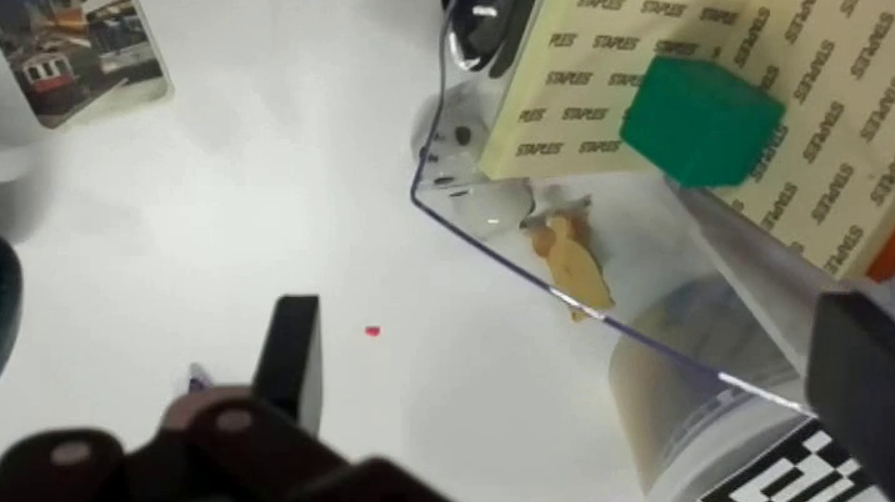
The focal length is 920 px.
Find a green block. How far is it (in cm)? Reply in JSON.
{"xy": [701, 124], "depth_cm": 27.0}
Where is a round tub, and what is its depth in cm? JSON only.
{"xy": [784, 485], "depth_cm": 32.5}
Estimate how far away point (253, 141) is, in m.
0.304
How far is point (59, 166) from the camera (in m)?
0.298
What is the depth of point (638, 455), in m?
0.342
